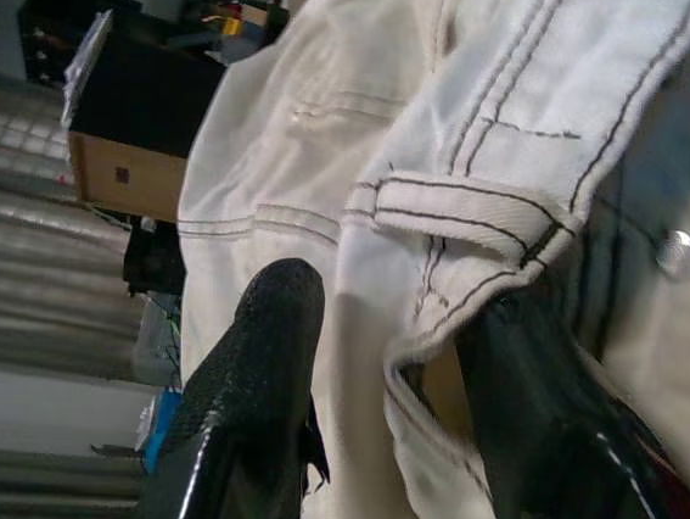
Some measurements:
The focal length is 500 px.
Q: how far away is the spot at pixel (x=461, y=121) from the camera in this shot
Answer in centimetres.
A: It's roughly 10.5 cm from the lens.
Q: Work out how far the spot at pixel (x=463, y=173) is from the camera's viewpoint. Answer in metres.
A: 0.097 m from the camera.
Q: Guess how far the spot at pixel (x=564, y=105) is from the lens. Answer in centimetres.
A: Roughly 8.9 cm from the viewpoint.
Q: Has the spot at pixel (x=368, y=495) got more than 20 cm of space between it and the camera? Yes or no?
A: no
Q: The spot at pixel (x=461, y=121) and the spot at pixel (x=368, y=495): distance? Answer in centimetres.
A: approx 8.1 cm
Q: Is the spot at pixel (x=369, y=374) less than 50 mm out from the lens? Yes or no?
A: no
